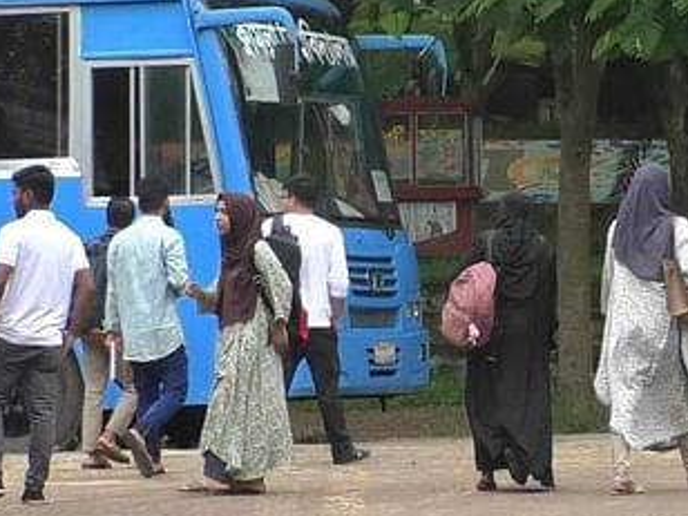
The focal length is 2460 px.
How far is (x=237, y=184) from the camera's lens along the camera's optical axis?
55.5ft

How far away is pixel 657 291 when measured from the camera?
1267 cm

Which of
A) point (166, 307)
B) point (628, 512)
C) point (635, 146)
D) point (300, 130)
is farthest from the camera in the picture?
point (635, 146)

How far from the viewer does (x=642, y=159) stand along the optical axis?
35666mm

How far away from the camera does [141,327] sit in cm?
1440

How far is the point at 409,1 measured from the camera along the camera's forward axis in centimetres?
1904

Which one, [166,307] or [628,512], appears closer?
[628,512]

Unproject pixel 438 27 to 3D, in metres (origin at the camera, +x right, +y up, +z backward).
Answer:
(0.72, 1.74, -18.59)

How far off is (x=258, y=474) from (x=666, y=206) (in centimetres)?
262

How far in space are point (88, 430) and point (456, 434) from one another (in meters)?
5.10

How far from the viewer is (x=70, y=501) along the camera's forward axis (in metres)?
13.2

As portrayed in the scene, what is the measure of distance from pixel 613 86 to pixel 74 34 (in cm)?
2361

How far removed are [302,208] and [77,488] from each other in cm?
251

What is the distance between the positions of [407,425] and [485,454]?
306 inches

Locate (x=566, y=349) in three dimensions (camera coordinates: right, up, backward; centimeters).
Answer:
(190, -78, -2095)

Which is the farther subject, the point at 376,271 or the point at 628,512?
the point at 376,271

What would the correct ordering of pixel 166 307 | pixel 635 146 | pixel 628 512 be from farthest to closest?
pixel 635 146
pixel 166 307
pixel 628 512

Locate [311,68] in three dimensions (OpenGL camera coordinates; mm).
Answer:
(-230, 1355, -17591)

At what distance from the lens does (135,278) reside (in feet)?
47.3

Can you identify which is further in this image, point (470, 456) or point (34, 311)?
point (470, 456)

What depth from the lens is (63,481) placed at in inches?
570

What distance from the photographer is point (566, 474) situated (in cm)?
1465

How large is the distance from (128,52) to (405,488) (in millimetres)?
4672
